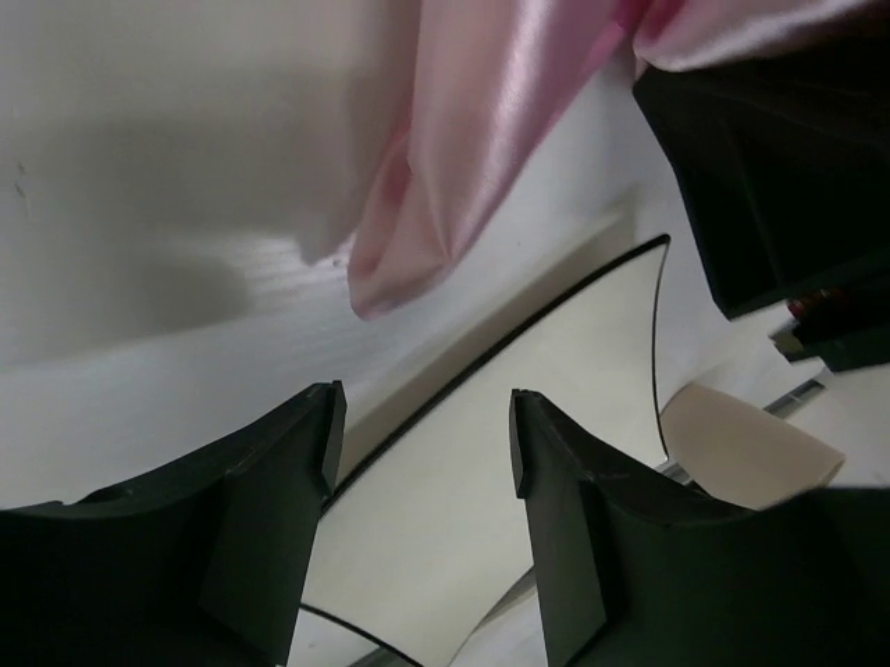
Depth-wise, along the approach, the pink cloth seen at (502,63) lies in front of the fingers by 0.032 m.
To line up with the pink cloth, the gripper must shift right.
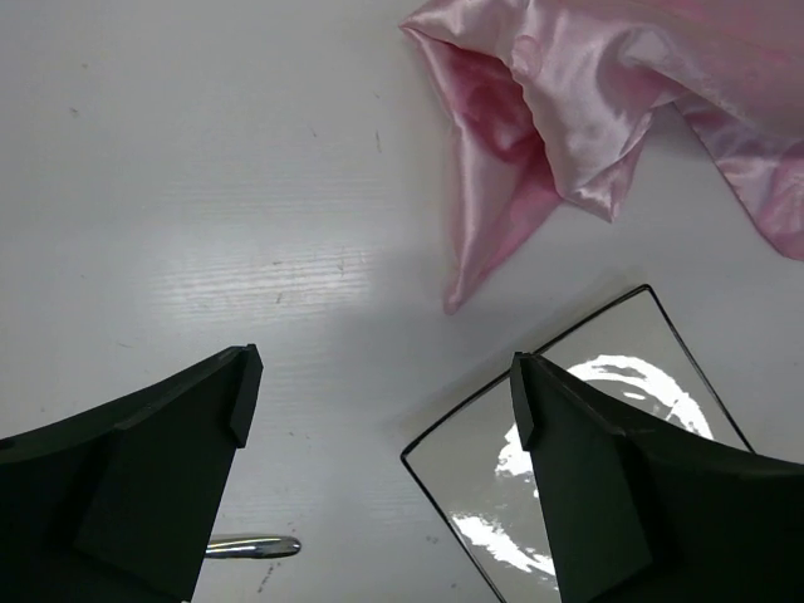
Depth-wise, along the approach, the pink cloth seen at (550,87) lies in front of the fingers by 0.154 m.
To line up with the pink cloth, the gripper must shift right.
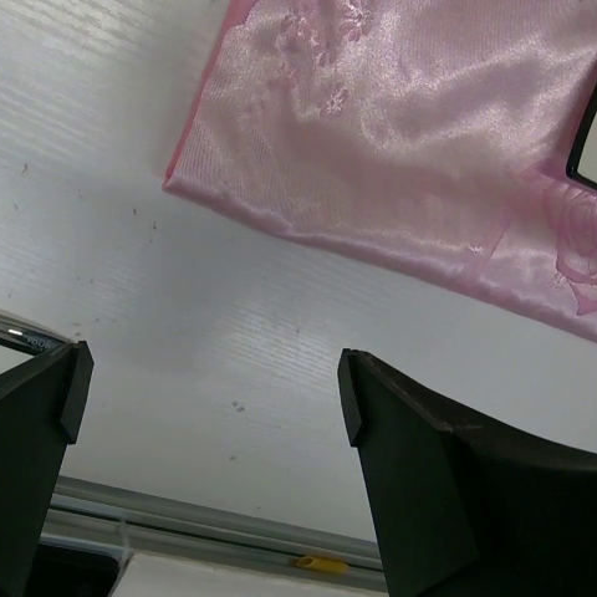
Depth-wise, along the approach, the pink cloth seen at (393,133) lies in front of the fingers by 0.125 m.
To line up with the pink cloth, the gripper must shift right.
